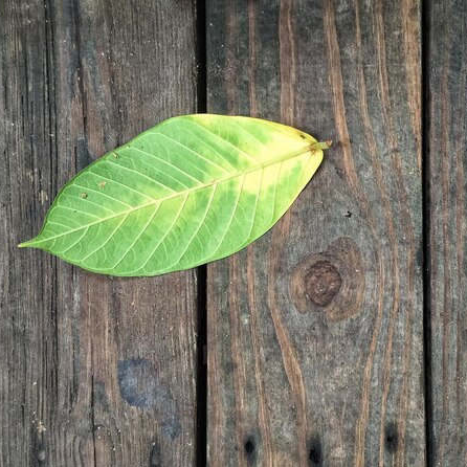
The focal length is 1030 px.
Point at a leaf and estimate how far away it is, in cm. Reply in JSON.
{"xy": [180, 196], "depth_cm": 65.1}
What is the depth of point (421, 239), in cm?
66.4
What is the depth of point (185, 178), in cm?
65.1
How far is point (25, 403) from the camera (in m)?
0.680
